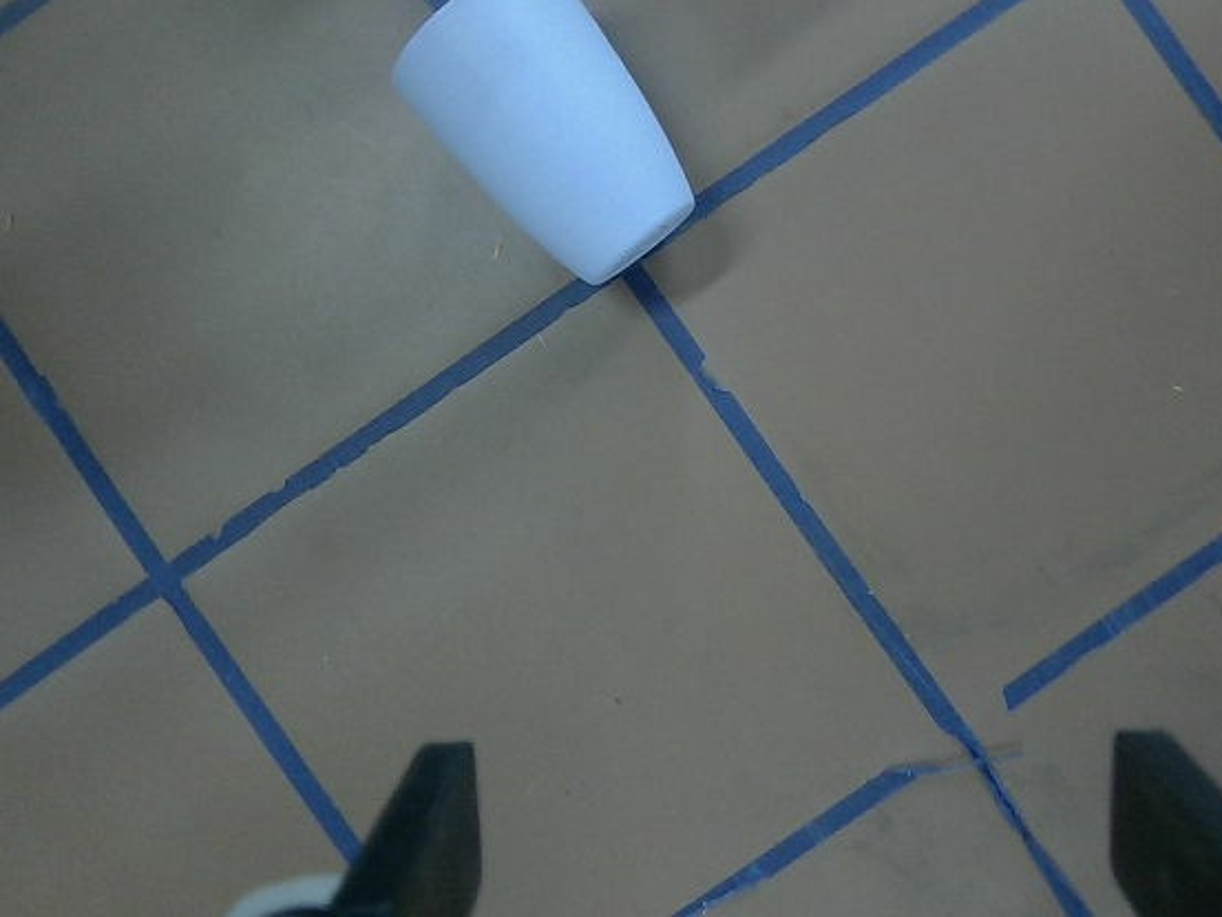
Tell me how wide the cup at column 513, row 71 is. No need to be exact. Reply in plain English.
I'd estimate 0.07 m.

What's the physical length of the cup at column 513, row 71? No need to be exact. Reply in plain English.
About 0.11 m, I think.

